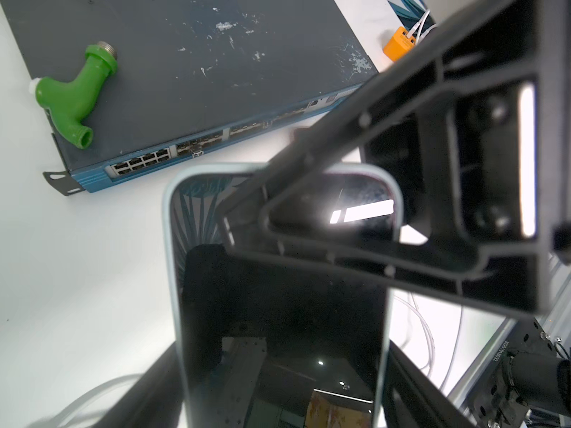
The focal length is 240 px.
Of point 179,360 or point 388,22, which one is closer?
point 179,360

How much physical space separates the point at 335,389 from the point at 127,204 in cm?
27.3

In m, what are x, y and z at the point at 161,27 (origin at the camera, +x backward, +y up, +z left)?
(-0.291, 0.215, 0.154)

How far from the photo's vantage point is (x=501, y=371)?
35.9 centimetres

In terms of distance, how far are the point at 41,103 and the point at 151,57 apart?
4.72 inches

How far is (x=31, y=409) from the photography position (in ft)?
0.65

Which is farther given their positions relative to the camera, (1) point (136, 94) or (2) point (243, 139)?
(2) point (243, 139)

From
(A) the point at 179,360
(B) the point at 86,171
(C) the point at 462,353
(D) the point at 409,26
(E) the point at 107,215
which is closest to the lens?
(A) the point at 179,360

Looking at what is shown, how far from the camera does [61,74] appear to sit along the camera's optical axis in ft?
0.78

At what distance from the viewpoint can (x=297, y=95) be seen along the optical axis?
1.083ft

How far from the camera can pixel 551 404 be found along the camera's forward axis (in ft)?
1.02

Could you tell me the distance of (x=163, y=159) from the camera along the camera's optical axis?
27.6cm

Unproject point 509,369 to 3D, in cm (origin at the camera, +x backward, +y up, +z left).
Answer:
(-35.6, -21.3, -32.6)

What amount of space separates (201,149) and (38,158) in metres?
0.17

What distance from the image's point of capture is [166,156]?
0.903 ft

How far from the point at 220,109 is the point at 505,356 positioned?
52.5 centimetres

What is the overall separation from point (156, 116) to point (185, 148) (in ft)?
0.14

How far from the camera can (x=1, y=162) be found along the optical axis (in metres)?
0.24

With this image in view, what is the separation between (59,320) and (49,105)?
0.18 m

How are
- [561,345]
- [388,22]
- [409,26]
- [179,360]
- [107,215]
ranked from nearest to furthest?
[179,360], [107,215], [561,345], [388,22], [409,26]

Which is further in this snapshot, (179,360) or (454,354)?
(454,354)

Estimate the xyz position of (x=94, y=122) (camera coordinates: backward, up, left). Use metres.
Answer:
(-0.235, 0.086, 0.191)

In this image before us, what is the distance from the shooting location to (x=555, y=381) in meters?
0.31
